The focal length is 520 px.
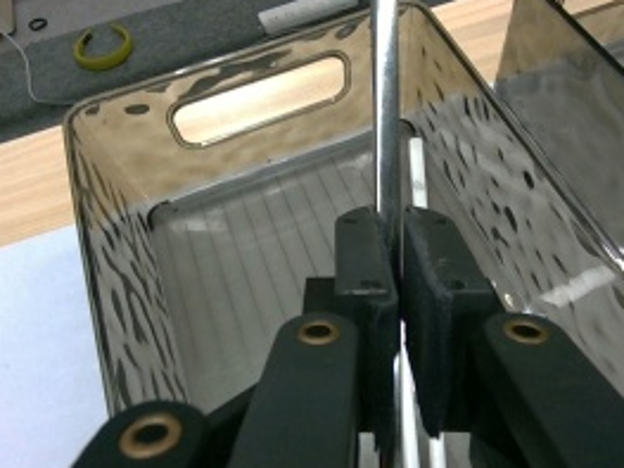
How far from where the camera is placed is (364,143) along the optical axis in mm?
273

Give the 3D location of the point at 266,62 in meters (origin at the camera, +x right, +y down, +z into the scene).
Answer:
(-0.019, -0.072, 0.217)

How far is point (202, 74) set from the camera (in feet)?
0.694

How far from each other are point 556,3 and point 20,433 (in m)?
0.288

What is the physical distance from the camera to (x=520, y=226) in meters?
0.198

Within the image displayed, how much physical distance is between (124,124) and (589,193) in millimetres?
209

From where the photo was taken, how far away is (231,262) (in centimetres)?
24.8

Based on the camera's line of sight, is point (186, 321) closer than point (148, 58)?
Yes

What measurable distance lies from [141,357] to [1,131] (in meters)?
1.331

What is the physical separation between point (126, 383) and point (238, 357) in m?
0.070

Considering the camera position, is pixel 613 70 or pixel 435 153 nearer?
pixel 613 70

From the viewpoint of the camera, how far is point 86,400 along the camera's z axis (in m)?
0.228

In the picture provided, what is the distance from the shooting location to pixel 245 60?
213mm

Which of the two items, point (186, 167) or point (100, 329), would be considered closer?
point (100, 329)

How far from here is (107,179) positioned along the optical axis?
0.225 metres

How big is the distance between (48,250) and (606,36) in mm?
328

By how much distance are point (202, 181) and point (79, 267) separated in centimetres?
7.3

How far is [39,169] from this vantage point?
32.3 centimetres

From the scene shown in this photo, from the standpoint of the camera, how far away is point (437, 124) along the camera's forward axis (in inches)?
9.52

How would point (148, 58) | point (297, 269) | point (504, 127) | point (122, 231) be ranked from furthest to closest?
point (148, 58)
point (297, 269)
point (122, 231)
point (504, 127)

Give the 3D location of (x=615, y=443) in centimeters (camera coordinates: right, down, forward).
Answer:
(3.1, 2.1, 5.1)

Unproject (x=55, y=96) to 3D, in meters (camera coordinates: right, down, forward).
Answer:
(-0.640, -0.347, 1.322)

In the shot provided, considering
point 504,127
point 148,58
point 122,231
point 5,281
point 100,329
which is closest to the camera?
point 100,329
